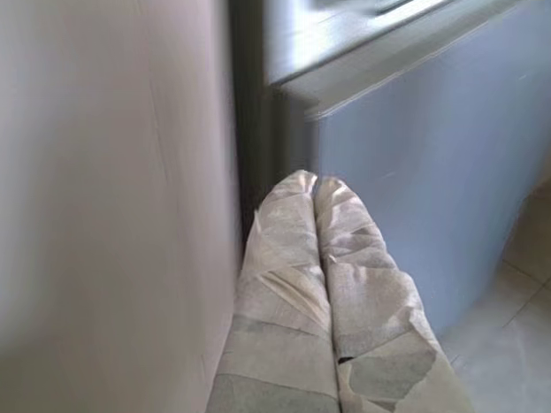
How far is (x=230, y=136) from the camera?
570 mm

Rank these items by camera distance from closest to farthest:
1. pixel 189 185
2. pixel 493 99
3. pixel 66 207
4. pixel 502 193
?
pixel 66 207
pixel 189 185
pixel 493 99
pixel 502 193

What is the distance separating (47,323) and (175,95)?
24.2cm

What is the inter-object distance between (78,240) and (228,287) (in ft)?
0.83

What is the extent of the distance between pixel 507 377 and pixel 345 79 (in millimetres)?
929

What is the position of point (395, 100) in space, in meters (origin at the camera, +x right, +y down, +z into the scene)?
(0.118, -0.104, 0.575)

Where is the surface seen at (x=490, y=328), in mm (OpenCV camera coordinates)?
(484, 276, 1305)

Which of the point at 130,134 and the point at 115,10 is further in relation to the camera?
the point at 130,134

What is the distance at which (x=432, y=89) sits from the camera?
24.41 inches

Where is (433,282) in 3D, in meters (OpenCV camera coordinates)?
(0.272, 0.131, 0.998)

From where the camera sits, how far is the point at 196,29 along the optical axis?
1.538 ft

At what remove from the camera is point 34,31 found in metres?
0.38

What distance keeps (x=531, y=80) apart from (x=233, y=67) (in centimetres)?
47.0

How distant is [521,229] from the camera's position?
1.52 m

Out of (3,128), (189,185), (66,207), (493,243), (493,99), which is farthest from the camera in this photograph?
(493,243)

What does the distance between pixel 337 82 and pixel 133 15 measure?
200 mm

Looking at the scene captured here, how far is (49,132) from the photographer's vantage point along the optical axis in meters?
0.42

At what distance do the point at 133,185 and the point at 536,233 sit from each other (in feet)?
4.23

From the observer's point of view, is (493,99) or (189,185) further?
(493,99)

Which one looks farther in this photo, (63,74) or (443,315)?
(443,315)

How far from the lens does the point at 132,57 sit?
0.44m

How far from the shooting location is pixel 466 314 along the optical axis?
1317 mm

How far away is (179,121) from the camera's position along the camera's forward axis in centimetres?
50.9
